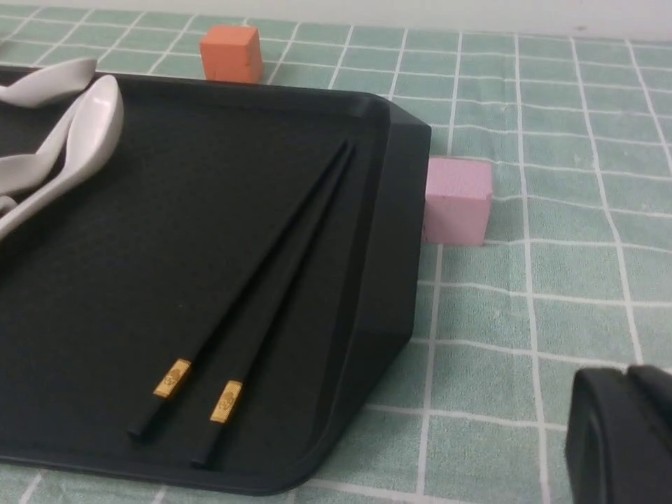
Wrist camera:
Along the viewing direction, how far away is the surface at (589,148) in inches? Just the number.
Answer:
15.6
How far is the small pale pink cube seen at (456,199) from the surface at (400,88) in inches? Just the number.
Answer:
6.8
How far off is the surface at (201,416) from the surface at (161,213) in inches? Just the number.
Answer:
5.3
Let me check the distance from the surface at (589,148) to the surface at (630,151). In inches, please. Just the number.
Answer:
1.0
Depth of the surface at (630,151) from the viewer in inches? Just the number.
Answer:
15.4
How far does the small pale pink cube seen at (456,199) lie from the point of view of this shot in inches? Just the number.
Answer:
12.3
